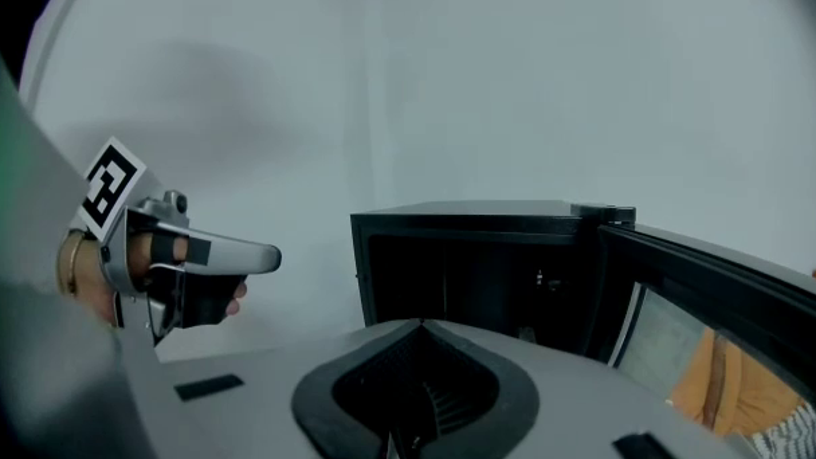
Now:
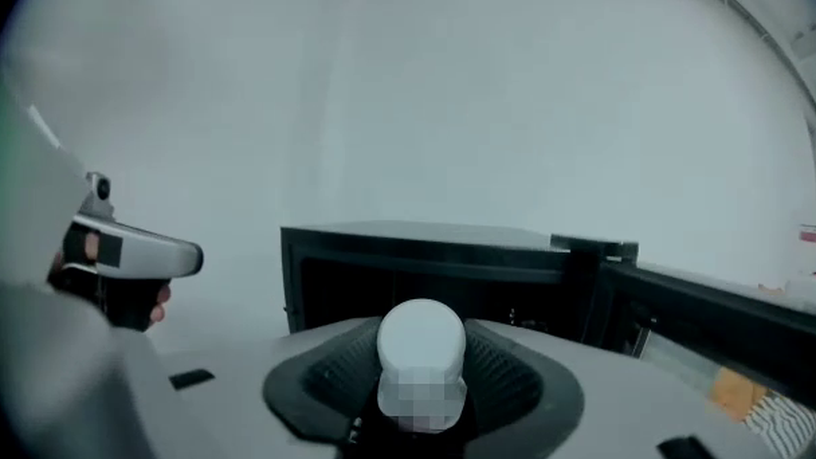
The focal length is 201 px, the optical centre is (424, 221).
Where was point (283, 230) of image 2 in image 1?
[352, 216]
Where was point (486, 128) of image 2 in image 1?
[521, 105]
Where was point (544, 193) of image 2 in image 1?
[584, 164]
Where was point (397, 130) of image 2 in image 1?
[438, 118]
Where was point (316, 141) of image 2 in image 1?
[366, 138]
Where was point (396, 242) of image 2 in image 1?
[441, 217]
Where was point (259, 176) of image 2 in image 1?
[322, 174]
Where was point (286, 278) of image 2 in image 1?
[358, 252]
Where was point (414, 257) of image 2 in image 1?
[455, 227]
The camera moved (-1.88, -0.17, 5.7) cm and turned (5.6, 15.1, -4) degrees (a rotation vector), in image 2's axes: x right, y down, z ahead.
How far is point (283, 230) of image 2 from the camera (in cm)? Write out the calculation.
Match in image 1: (352, 216)
Lens distortion: too large to triangulate
Estimated depth: about 23.0 cm
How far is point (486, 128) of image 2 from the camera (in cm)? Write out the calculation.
Match in image 1: (521, 105)
Lens distortion: too large to triangulate
Estimated depth: about 50.0 cm
